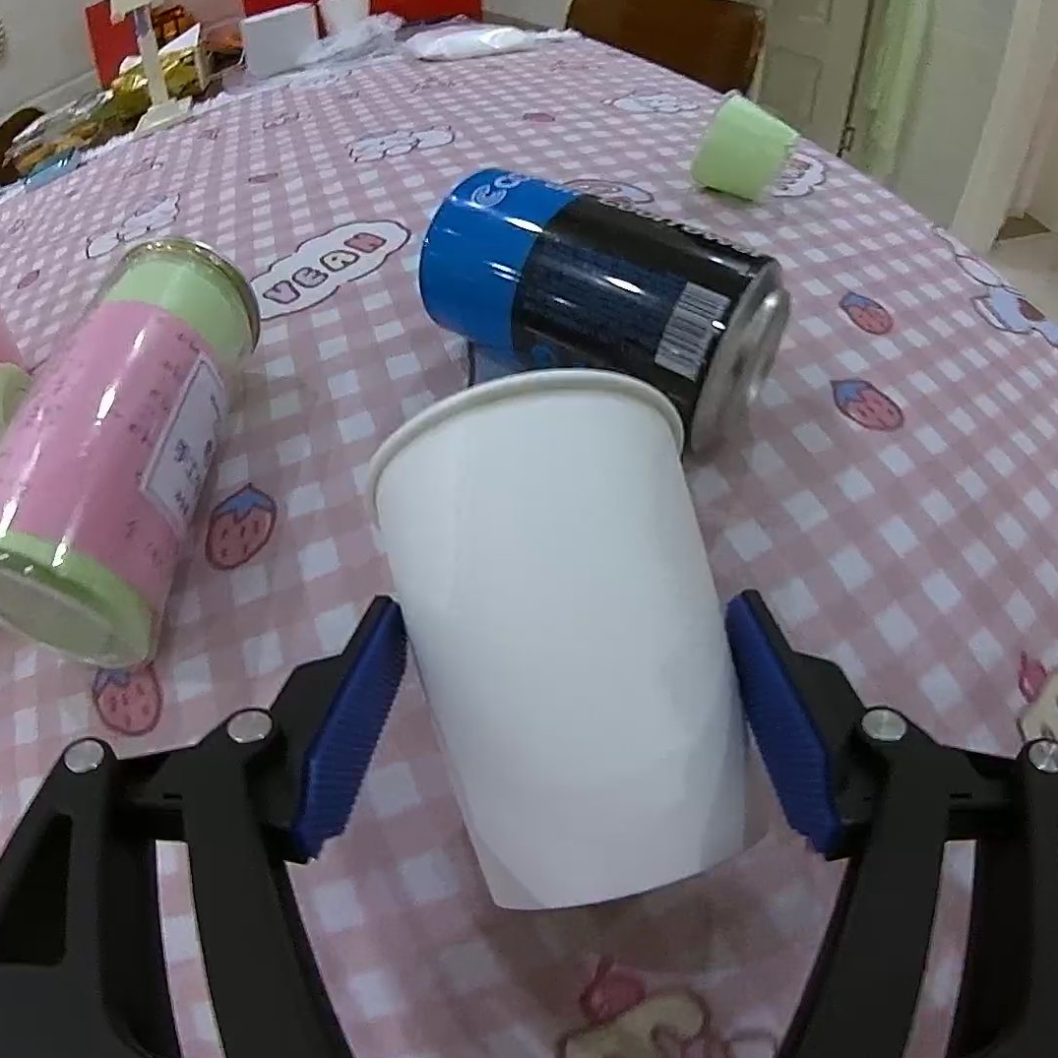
Q1. If a printer prints this photo starting from its bottom edge, which of the green cup seen at column 745, row 144 or the white paper cup seen at column 532, row 508 gets printed first?
A1. the white paper cup

Q2. Looking from the camera, should the label 'the green cup seen at column 745, row 144 is on the right of the white paper cup seen at column 532, row 508' be rejected?
A2. no

Q3. Were the wrist camera rolled upside down about its lens axis, would the white paper cup seen at column 532, row 508 show up to the left or right of the green cup seen at column 745, row 144?
A3. right

Q4. If the camera moved only as far as the green cup seen at column 745, row 144 is away, would it still fall short of the white paper cup seen at column 532, row 508?
A4. no

